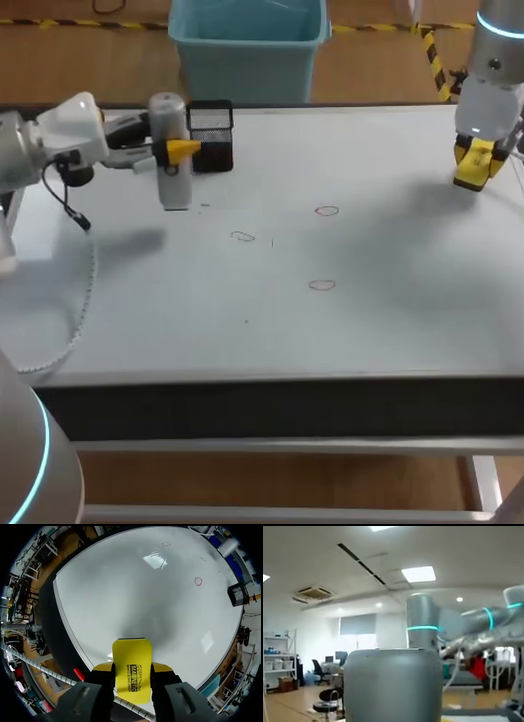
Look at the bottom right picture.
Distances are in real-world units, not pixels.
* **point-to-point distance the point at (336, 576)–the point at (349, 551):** 1.0 metres
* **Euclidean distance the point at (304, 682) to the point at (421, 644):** 5.3 metres
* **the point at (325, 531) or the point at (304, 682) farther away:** the point at (304, 682)
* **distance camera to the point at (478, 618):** 0.6 metres
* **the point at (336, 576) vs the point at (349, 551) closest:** the point at (349, 551)
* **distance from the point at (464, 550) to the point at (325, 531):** 2.1 metres
